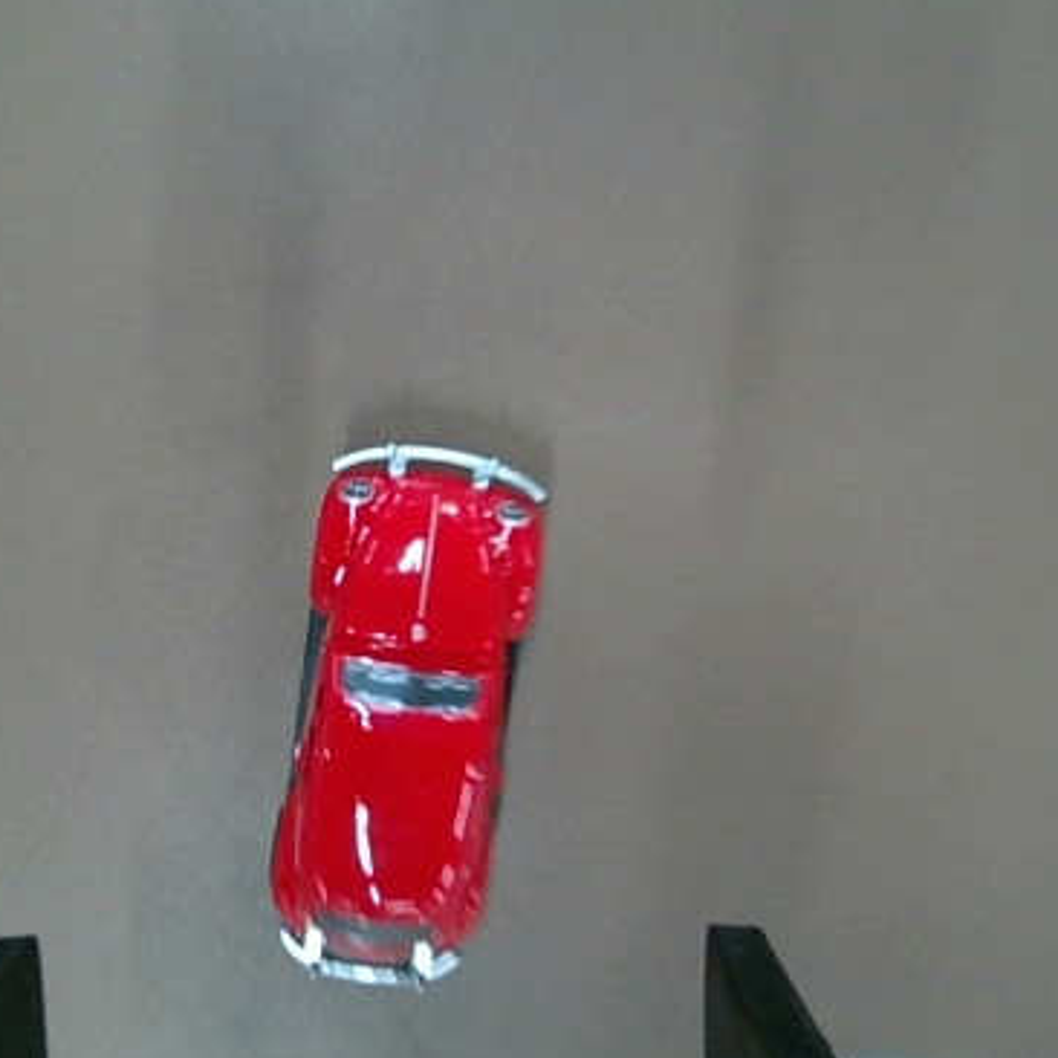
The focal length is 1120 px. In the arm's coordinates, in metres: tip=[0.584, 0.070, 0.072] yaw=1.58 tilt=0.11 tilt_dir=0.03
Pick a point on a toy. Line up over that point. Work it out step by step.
Toy: at (400, 735)
Going straight down, the gripper lands at: (397, 794)
Offset right in the picture ≈ 0.001 m
Offset up in the picture ≈ 0.012 m
Picture right, in the arm's axes = (cos(yaw), sin(yaw)) = (cos(1.58), sin(1.58)) = (-0.009, 1.000)
Picture up, in the arm's axes = (-sin(yaw), cos(yaw)) = (-1.000, -0.009)
Move = offset right × picture right + offset up × picture up = 0.001 × (-0.009, 1.000) + 0.012 × (-1.000, -0.009) = (-0.012, 0.001) m
Target = tip + move = (0.584, 0.070) + (-0.012, 0.001) = (0.572, 0.071) m
Length of the move = √((-0.012)² + 0.001²) = 0.012 m
Already lined up (within 0.02 m)? 0.012 < 0.02, so yes
